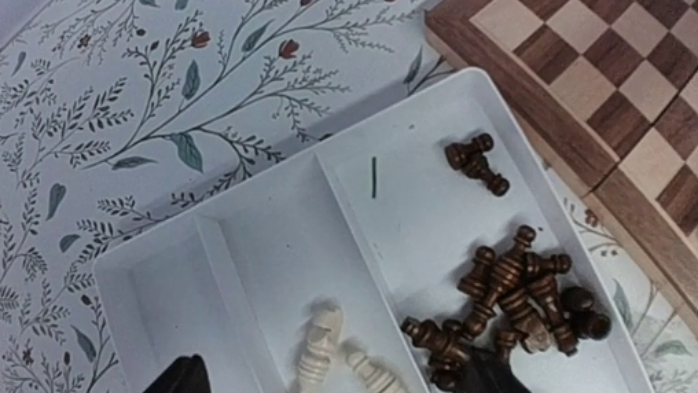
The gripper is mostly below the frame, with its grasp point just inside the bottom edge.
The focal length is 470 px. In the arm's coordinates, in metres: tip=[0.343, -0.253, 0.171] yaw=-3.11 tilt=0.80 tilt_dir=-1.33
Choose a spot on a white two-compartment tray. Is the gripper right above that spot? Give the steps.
White two-compartment tray: at (223, 283)
Spot straight below the gripper: (397, 330)
Offset right in the image ~ -0.097 m
Offset up in the image ~ 0.026 m
Image right, in the arm's axes = (cos(yaw), sin(yaw)) = (cos(-3.11), sin(-3.11)) = (-1.000, -0.032)
Image up, in the arm's axes = (-sin(yaw), cos(yaw)) = (0.032, -1.000)
Move = offset right * image right + offset up * image up = -0.097 * (-1.000, -0.032) + 0.026 * (0.032, -1.000) = (0.098, -0.023) m
Goal = tip + move = (0.343, -0.253) + (0.098, -0.023) = (0.441, -0.276) m
Distance to move = sqrt(0.098**2 + (-0.023)**2) = 0.101 m
Lined up (within 0.02 m)? 0.101 >= 0.02, so no
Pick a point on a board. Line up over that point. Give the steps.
Board: at (623, 32)
Spot straight below the gripper: (397, 330)
Offset right in the image ~ 0.150 m
Offset up in the image ~ 0.162 m
Image right, in the arm's axes = (cos(yaw), sin(yaw)) = (cos(-3.11), sin(-3.11)) = (-1.000, -0.032)
Image up, in the arm's axes = (-sin(yaw), cos(yaw)) = (0.032, -1.000)
Move = offset right * image right + offset up * image up = 0.150 * (-1.000, -0.032) + 0.162 * (0.032, -1.000) = (-0.145, -0.167) m
Goal = tip + move = (0.343, -0.253) + (-0.145, -0.167) = (0.198, -0.420) m
Distance to move = sqrt((-0.145)**2 + (-0.167)**2) = 0.221 m
Lined up before moving (within 0.02 m)? 0.221 >= 0.02, so no
